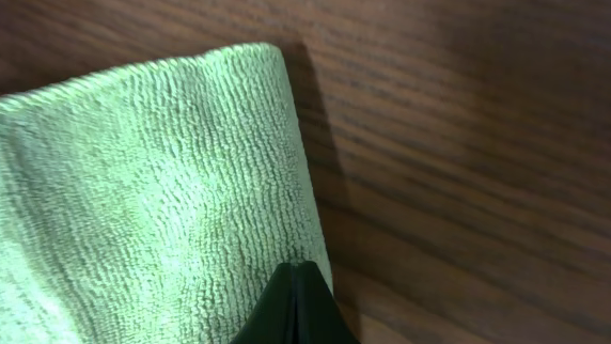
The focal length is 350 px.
Operator: Taking depth into account, what's the distance between the spot at pixel (438, 309) and the spot at pixel (88, 135) (m)?
Robot: 0.146 metres
Operator: From this vantage point, how far off is the spot at pixel (50, 129) (m)?
Robot: 0.133 metres
Operator: How far is the spot at pixel (88, 135) from me, looking through this camera (m)?
Robot: 0.133 metres
Operator: Under 0.078 metres from the camera, the spot at pixel (567, 240)?
Robot: Nope
Operator: How far are the spot at pixel (206, 216) and the spot at pixel (567, 240) from each other (m)?
Robot: 0.127 metres
